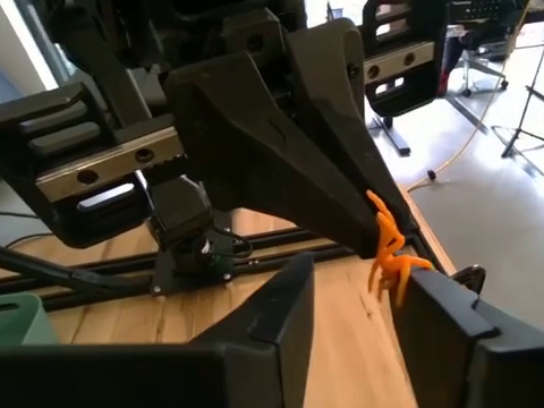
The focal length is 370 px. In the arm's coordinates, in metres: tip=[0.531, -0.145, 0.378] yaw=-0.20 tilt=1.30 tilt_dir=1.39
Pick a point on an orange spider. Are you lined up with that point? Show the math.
Orange spider: at (396, 264)
Where the gripper would land if lowered straight down: (356, 266)
Offset right in the picture ≈ 0.010 m
Offset up in the picture ≈ -0.008 m
Picture right, in the arm's axes = (cos(yaw), sin(yaw)) = (cos(-0.20), sin(-0.20)) = (0.980, -0.199)
Picture up, in the arm's axes = (-sin(yaw), cos(yaw)) = (0.199, 0.980)
Move = offset right * picture right + offset up * picture up = 0.010 * (0.980, -0.199) + (-0.008) * (0.199, 0.980) = (0.008, -0.010) m
Goal = tip + move = (0.531, -0.145) + (0.008, -0.010) = (0.539, -0.155) m
Distance to move = sqrt(0.008^2 + (-0.010)^2) = 0.013 m
Lined up (within 0.02 m)? 0.013 < 0.02, so yes
